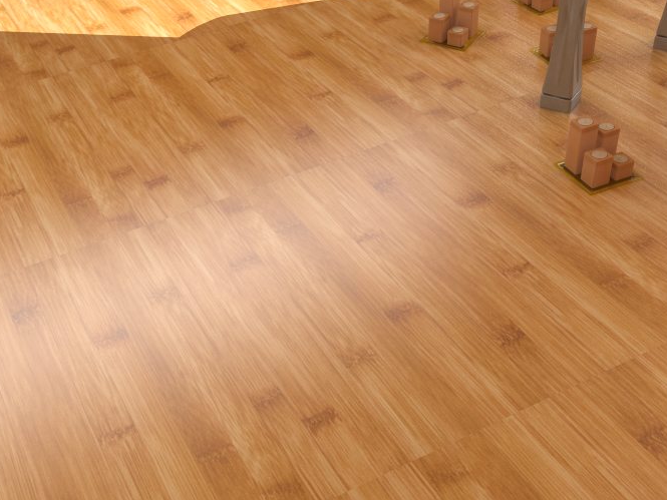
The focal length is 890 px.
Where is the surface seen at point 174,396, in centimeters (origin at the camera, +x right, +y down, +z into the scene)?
(-28, 26, 156)

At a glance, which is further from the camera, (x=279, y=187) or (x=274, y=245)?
(x=279, y=187)

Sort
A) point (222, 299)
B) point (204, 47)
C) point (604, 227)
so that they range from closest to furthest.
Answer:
point (222, 299) → point (604, 227) → point (204, 47)

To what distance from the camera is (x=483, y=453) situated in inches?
56.7

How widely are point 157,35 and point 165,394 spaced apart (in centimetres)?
148

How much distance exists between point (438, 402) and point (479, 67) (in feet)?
3.93

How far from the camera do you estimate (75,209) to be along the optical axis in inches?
79.3

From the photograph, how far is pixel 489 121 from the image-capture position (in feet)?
7.28

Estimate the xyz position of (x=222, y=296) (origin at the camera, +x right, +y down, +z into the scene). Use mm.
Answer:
(-222, 92, 1762)

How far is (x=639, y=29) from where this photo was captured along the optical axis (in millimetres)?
2554

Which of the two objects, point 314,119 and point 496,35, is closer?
point 314,119

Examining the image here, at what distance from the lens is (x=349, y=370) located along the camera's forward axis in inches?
62.7

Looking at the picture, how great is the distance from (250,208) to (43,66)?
3.30ft

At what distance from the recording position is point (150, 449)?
4.82ft

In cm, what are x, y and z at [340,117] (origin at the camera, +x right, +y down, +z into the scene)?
(2, -34, 227)

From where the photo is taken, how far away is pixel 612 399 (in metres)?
1.52

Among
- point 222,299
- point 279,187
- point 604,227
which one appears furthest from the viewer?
point 279,187

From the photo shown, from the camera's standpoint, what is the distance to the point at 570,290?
1.73 m

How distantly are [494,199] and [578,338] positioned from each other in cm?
44

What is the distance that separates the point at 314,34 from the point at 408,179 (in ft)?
2.65

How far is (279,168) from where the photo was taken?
2104 mm

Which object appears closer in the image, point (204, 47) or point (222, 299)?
point (222, 299)

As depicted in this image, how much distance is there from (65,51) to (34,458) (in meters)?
1.56
